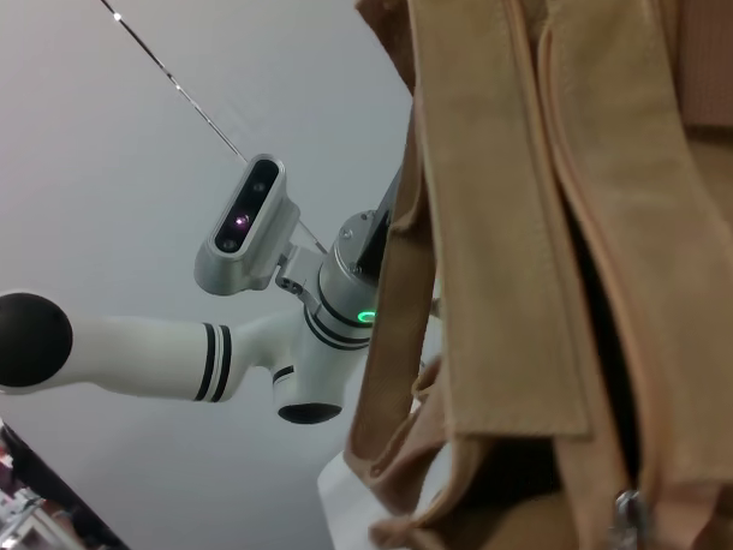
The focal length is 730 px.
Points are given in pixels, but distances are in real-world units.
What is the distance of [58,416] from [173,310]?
166mm

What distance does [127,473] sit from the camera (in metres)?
0.816

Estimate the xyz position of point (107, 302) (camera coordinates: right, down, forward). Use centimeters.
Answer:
(-28.3, 3.0, 80.4)

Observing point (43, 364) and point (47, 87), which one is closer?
point (43, 364)

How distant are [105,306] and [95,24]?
0.306 m

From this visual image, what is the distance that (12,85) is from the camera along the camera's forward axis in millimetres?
785

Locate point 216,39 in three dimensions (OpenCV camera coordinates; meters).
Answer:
(-0.167, -0.265, 0.825)

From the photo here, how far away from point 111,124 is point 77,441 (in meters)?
0.349

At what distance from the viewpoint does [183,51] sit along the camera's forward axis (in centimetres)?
81.8

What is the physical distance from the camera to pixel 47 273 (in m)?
0.792

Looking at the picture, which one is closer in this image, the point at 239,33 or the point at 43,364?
the point at 43,364

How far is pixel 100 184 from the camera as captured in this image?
2.632ft

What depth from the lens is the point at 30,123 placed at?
2.586 ft

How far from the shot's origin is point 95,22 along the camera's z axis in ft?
2.627

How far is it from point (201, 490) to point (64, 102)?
0.453 m

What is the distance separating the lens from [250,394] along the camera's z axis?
0.841 meters

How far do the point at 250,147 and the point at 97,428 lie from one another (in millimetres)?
355

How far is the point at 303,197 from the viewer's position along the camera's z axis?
2.774ft

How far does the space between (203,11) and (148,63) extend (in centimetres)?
8.5

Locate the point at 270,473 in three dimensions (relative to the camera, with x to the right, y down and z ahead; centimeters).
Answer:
(-11.1, 23.1, 84.7)
